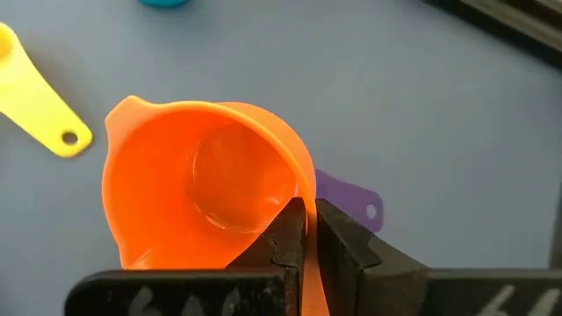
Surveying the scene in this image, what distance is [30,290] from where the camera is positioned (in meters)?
0.189

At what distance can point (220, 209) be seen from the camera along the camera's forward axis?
14.6 cm

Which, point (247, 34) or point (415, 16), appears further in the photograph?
point (415, 16)

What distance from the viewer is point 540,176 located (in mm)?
268

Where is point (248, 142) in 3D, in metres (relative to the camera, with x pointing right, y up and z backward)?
(-0.017, 0.009, -0.140)

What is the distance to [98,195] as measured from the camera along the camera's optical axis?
0.696ft

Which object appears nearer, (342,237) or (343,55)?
(342,237)

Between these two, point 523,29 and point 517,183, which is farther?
point 523,29

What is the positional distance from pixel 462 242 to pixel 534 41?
0.239 meters

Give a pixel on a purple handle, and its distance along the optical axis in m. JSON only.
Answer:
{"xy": [347, 195], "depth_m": 0.238}

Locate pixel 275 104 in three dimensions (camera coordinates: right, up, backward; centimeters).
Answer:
(-0.7, 5.0, -25.4)

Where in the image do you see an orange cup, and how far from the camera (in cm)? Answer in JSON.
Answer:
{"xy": [202, 193], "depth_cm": 14.5}

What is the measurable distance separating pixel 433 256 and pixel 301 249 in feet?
0.692

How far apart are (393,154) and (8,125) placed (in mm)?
315

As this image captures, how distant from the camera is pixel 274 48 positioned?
0.270 m

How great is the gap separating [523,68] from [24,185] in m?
0.475

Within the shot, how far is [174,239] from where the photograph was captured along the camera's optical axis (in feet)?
0.417

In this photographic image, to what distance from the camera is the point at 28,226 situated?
200 mm

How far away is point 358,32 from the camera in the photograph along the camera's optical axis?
0.947 ft
